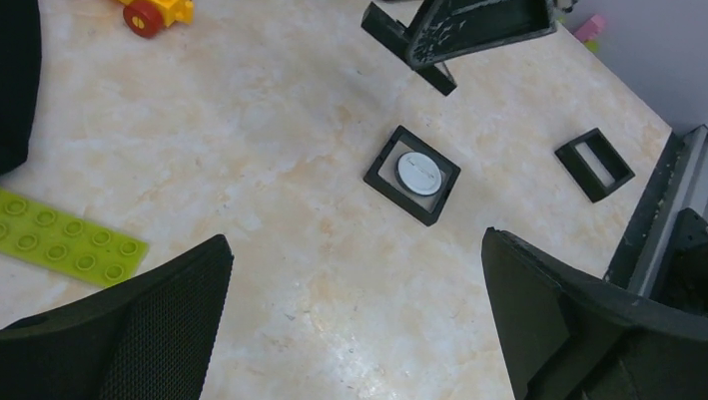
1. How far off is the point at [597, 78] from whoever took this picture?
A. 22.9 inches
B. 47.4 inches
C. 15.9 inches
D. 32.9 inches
A
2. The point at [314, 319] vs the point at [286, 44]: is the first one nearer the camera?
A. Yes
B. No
A
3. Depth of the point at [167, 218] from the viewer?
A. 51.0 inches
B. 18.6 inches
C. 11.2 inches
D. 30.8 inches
C
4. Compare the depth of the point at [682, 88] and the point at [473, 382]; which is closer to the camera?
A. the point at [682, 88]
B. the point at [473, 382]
B
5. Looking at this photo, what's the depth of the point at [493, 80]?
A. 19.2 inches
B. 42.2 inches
A
